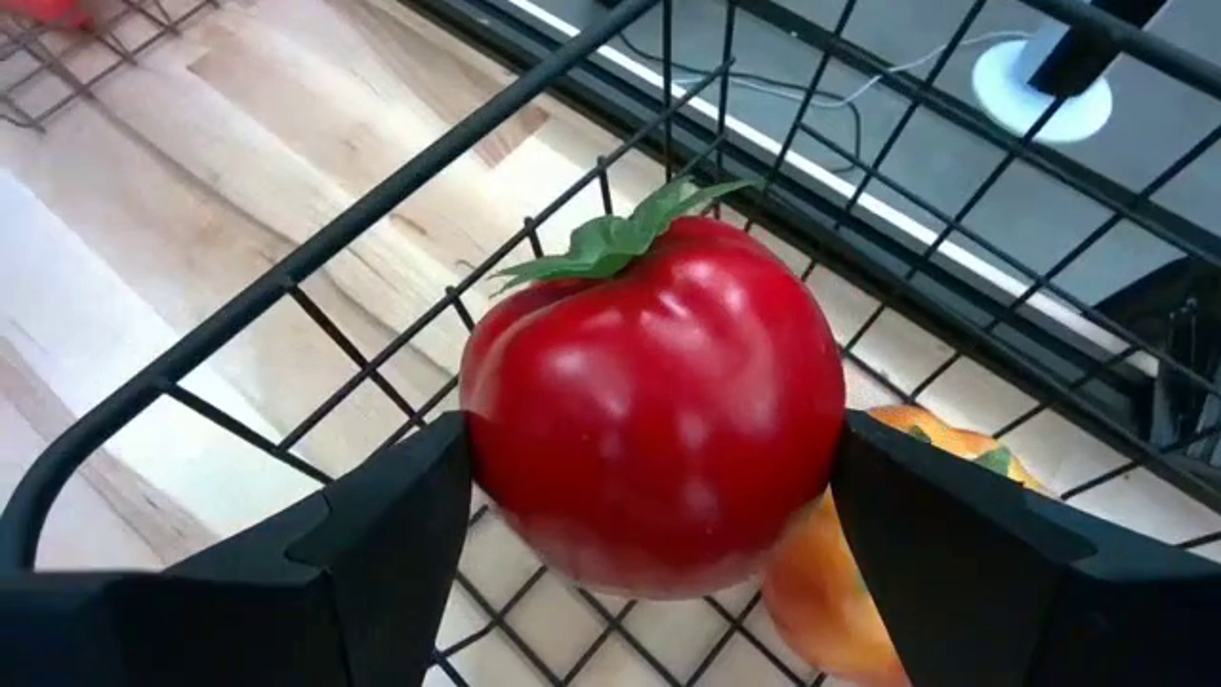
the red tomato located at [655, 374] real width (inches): 2
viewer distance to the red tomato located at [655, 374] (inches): 3
